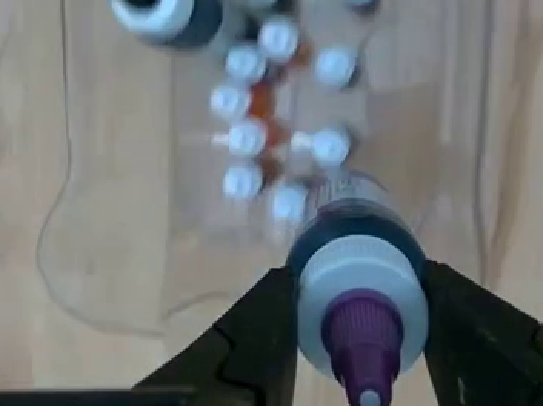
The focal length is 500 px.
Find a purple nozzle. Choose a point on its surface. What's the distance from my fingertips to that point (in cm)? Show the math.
Where the fingertips would meet: at (353, 278), depth ≈ 11.0 cm
Purple nozzle: at (362, 322), depth ≈ 8.9 cm
Ahead = object depth - fingertip depth = 8.9 - 11.0 = -2.1 cm
Right of the fingertips ≈ 0.0 cm
Down from the fingertips ≈ 0.4 cm
Straight-line distance = √(ahead² + right² + down²) = √((-2.1)² + 0.0² + 0.4²) = 2.1 cm
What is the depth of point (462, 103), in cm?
25.6
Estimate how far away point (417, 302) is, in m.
0.09
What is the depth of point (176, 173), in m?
0.29
